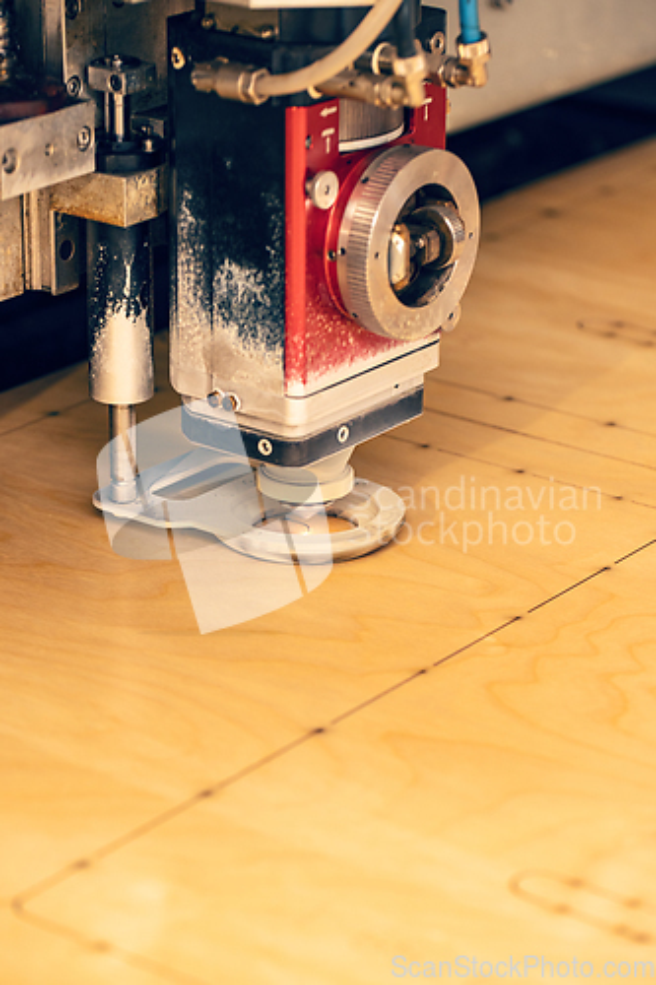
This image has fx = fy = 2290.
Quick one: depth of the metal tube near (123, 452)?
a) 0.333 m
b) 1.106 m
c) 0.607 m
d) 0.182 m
b

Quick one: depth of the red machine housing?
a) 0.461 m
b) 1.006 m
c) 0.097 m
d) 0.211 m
b

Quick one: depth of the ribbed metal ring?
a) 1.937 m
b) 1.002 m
b

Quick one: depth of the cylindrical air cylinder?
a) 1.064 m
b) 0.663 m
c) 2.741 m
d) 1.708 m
a

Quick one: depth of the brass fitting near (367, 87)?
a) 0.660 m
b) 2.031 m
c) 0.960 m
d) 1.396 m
c

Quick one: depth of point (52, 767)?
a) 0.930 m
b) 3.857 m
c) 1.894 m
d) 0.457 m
a

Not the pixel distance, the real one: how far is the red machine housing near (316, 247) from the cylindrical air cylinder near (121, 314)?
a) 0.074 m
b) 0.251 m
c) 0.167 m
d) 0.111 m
d

